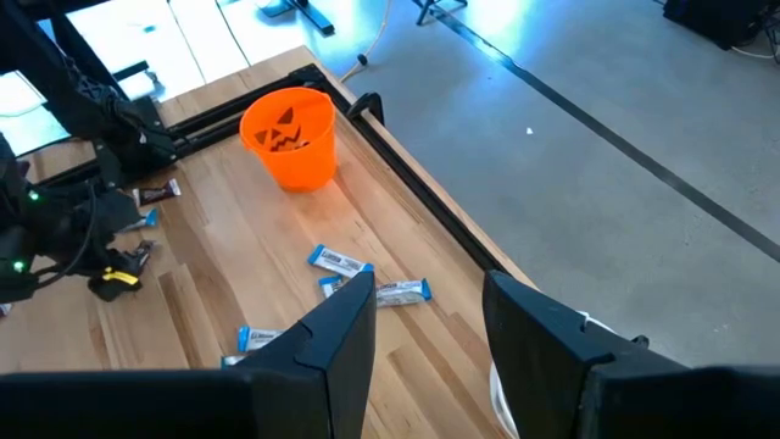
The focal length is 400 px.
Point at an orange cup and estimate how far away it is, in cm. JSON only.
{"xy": [285, 128], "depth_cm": 68.9}
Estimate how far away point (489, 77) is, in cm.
218.1
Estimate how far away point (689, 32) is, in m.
2.336
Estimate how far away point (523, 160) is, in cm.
183.1
